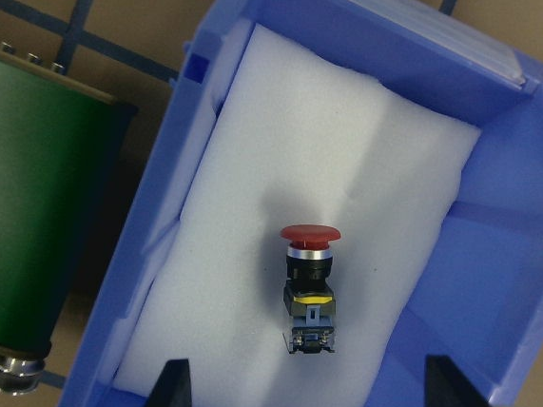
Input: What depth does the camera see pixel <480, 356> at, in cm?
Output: 25 centimeters
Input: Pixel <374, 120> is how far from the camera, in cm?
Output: 32 centimeters
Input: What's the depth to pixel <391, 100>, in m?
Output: 0.32 meters
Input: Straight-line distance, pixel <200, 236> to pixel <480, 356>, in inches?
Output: 8 inches
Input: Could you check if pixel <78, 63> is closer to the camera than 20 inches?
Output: yes
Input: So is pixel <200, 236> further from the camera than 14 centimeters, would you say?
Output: yes
